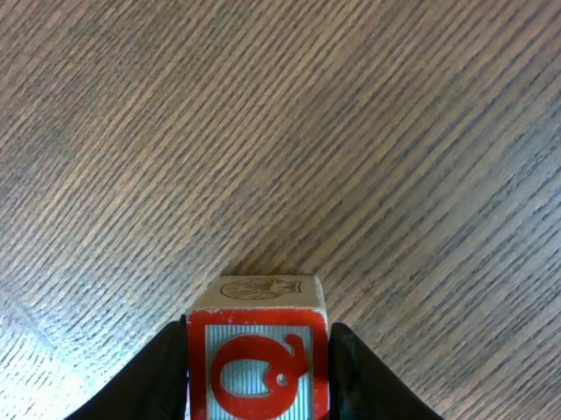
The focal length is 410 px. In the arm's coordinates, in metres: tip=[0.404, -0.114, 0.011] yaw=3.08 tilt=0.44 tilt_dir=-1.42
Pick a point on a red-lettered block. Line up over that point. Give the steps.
Red-lettered block: pixel (256, 296)
Spot straight below the gripper: (257, 342)
Error right in the image ≈ 0.000 m
Error up in the image ≈ 0.011 m
Image right, in the arm's axes = (cos(yaw), sin(yaw)) = (cos(3.08), sin(3.08)) = (-0.998, 0.062)
Image up, in the arm's axes = (-sin(yaw), cos(yaw)) = (-0.062, -0.998)
Move = error right × image right + error up × image up = 0.000 × (-0.998, 0.062) + 0.011 × (-0.062, -0.998) = (-0.001, -0.011) m
Target = tip + move = (0.404, -0.114) + (-0.001, -0.011) = (0.403, -0.125) m
Length of the move = √((-0.001)² + (-0.011)²) = 0.011 m
Lined up before the move (within 0.02 m)? 0.011 < 0.02, so yes
